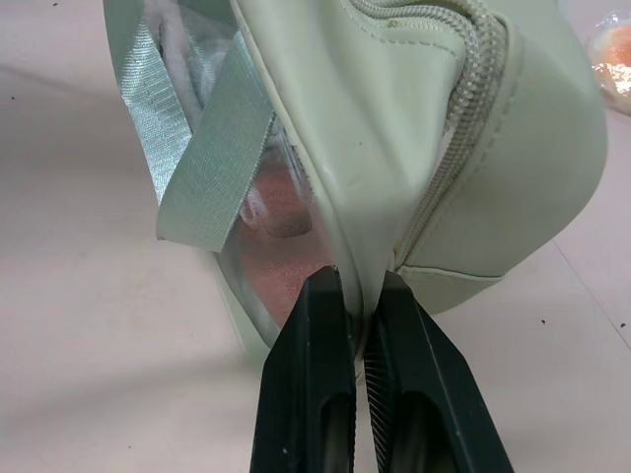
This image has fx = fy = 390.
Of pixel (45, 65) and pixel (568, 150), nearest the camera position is pixel (568, 150).
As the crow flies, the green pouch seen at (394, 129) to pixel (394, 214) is 0.017 meters.
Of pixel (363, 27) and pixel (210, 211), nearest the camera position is pixel (363, 27).
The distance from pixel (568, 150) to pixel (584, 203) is 0.026 meters.
